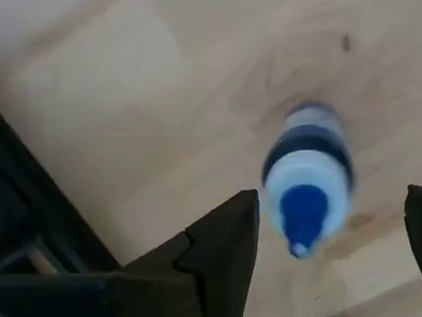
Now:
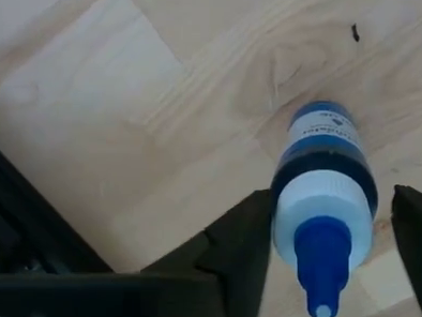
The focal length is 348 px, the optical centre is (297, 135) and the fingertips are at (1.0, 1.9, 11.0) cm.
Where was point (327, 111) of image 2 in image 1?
[316, 110]
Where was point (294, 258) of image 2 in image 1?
[279, 218]
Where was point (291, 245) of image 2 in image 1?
[277, 210]
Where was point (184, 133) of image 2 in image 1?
[188, 126]
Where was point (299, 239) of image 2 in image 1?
[283, 200]
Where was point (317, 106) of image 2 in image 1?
[308, 105]
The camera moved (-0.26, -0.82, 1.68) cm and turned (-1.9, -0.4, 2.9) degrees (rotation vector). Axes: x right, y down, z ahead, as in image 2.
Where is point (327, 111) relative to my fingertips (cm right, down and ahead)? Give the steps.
Same point in image 1: (316, 110)
Lens distortion: small
Without the rotation = (316, 110) rotated by (1.9, 0.4, -2.9) degrees = (317, 97)
Parallax in y = 97 - 111 = -14 px
Pixels from centre = 97 - 135 = -38 px
Depth = (focal length * move down - pixels from centre * move ahead) / parallax = (348 * (-0.82) - (-38) * 1.68) / (-14) = (-285.36 - (-63.84)) / (-14) = -221.52 / (-14) = 15.8 cm
Right of the camera = (x - centre x) * depth / focal length = (327 - 297) * 15.8 / 348 = 1.4 cm
Down from the camera = (y - centre y) * depth / focal length = (111 - 135) * 15.8 / 348 = -1.1 cm
Offset = (right, down, depth) - fingertips = (1.4, -1.1, 15.8) - (1.0, 1.9, 11.0) = (0.4, -3.0, 4.8) cm
If I closed now, would that point be between the fingertips? no
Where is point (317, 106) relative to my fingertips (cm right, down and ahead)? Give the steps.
Same point in image 1: (308, 105)
Lens distortion: small
Without the rotation = (308, 105) rotated by (1.9, 0.4, -2.9) degrees = (309, 93)
Parallax in y = 93 - 106 = -13 px
Pixels from centre = 93 - 135 = -42 px
Depth = (focal length * move down - pixels from centre * move ahead) / parallax = (348 * (-0.82) - (-42) * 1.68) / (-13) = (-285.36 - (-70.56)) / (-13) = -214.8 / (-13) = 16.5 cm
Right of the camera = (x - centre x) * depth / focal length = (317 - 297) * 16.5 / 348 = 0.9 cm
Down from the camera = (y - centre y) * depth / focal length = (106 - 135) * 16.5 / 348 = -1.4 cm
Offset = (right, down, depth) - fingertips = (0.9, -1.4, 16.5) - (1.0, 1.9, 11.0) = (-0.1, -3.3, 5.5) cm
If I closed now, would that point be between the fingertips? no
